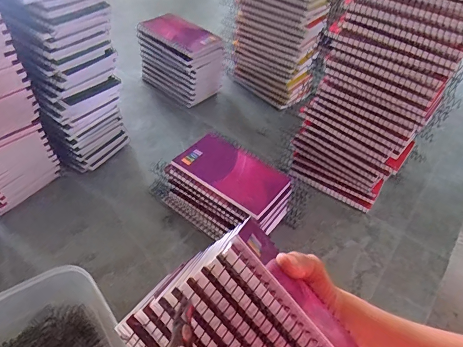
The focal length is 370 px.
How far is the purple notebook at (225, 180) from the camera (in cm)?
45.8
